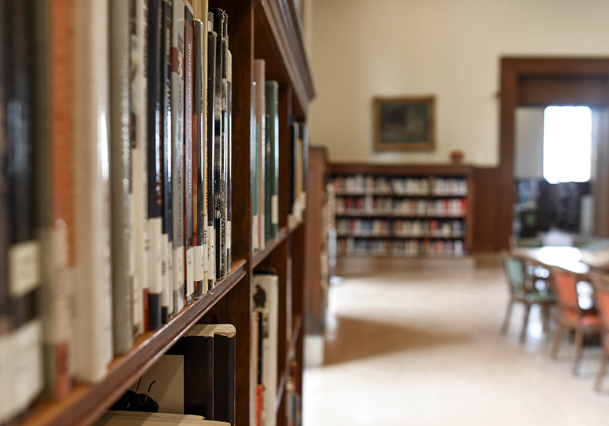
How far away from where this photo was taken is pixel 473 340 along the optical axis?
175 inches

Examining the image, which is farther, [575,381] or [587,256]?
[587,256]

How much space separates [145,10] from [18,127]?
195 millimetres

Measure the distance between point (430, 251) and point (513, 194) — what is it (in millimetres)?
2244

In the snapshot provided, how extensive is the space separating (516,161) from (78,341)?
15.2 meters

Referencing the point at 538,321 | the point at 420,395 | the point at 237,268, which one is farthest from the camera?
the point at 538,321

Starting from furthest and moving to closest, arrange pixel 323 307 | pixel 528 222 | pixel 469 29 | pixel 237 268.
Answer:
pixel 528 222 → pixel 469 29 → pixel 323 307 → pixel 237 268

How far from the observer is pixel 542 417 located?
115 inches

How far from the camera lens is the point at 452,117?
9359 mm

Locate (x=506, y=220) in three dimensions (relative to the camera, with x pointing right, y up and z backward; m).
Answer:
(4.29, -0.16, -9.34)

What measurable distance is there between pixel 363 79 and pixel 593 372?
7.20m

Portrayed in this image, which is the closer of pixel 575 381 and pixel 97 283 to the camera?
pixel 97 283

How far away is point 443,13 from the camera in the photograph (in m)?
9.30

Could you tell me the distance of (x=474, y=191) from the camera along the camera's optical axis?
9375 mm

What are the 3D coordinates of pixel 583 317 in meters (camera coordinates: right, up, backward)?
(2.39, -0.89, -3.77)

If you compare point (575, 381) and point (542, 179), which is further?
point (542, 179)

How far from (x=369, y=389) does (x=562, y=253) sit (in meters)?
3.54

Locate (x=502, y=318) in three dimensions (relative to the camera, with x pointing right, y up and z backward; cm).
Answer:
(234, -125, -523)

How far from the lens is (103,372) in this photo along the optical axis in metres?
0.31

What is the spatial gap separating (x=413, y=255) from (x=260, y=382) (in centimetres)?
799

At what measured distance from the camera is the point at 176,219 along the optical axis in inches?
18.5

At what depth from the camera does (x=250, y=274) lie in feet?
2.71

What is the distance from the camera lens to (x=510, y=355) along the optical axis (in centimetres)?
405
